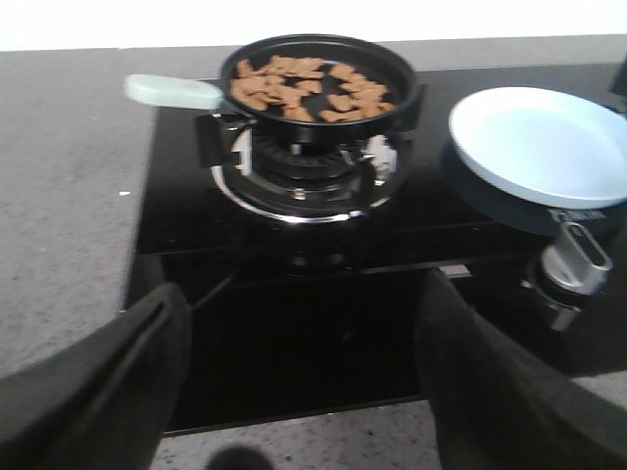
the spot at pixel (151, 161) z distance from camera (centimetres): 45.1
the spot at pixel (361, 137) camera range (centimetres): 35.9
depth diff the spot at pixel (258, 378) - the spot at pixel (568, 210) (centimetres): -12.2
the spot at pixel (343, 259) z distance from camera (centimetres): 36.4
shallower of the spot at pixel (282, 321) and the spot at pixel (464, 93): spot at pixel (282, 321)
